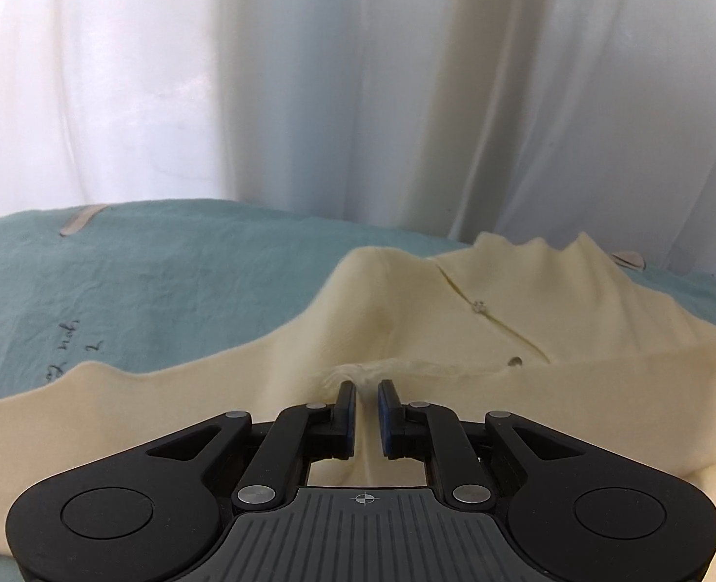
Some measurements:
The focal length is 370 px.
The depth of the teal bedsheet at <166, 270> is 255mm.
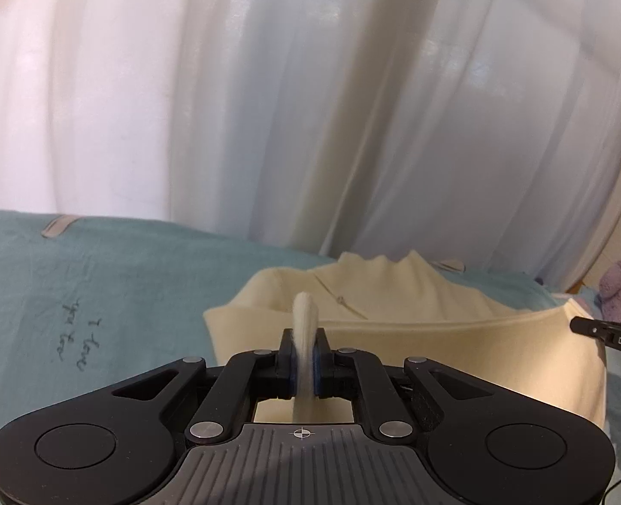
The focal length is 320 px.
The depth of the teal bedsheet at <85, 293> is 277mm.
